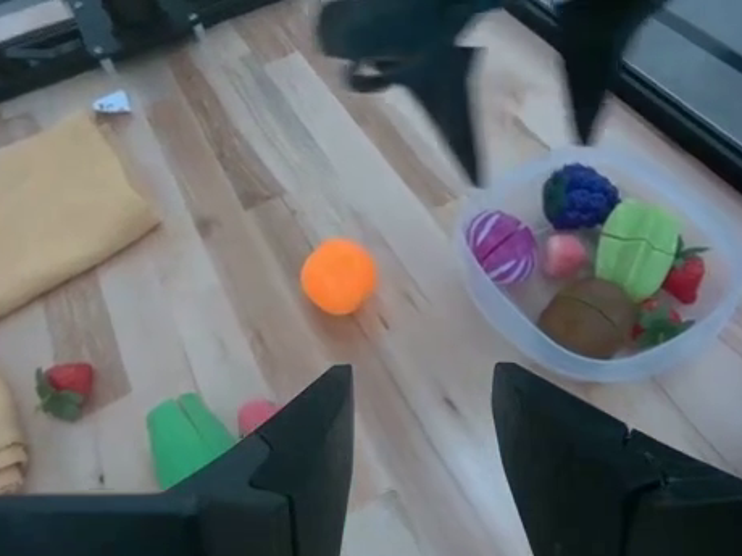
### To grasp the smooth orange toy fruit, what opening width is needed?
0.050 meters

### How far does the camera sit from the strawberry at (62, 384)?
0.347 meters

### How far is the smooth orange toy fruit from me, looking through this camera?
0.357 meters

